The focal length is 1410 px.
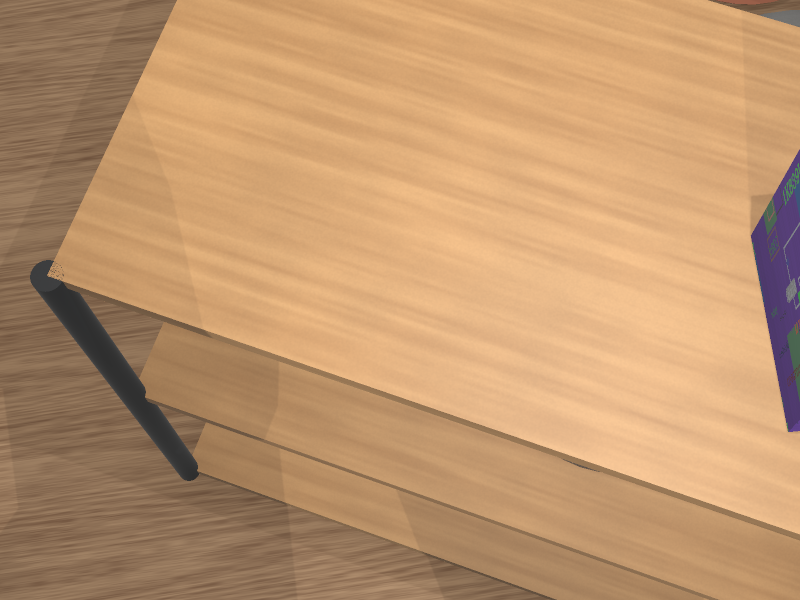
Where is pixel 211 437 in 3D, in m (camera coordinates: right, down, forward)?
(-0.094, 0.069, 0.704)

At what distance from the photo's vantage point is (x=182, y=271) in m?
0.444

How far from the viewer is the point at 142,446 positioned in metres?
0.710

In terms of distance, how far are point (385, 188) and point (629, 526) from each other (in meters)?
0.184

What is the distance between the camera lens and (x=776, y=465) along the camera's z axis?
419mm

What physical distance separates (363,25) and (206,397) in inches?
6.97

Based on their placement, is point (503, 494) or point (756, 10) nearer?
point (503, 494)

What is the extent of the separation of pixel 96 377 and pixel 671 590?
30.6 cm

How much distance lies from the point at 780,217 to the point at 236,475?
0.364m

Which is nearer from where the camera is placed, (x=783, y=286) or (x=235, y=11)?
(x=783, y=286)

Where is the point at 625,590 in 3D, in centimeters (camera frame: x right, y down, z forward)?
(10.8, 13.9, 67.5)

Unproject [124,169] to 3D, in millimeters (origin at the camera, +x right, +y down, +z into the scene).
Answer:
(-89, -42, 456)

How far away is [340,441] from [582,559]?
0.176 metres

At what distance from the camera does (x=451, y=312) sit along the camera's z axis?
437mm

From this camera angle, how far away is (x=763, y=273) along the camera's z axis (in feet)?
1.417

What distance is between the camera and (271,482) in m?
0.696

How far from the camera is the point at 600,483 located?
555mm

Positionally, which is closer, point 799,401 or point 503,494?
point 799,401

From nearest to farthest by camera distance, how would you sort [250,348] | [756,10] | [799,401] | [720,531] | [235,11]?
[799,401] → [250,348] → [235,11] → [720,531] → [756,10]

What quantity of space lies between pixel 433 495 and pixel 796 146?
0.651 feet

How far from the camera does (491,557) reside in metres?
0.681

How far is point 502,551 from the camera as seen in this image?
68.2cm

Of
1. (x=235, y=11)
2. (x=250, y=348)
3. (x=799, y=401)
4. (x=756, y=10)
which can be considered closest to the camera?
(x=799, y=401)
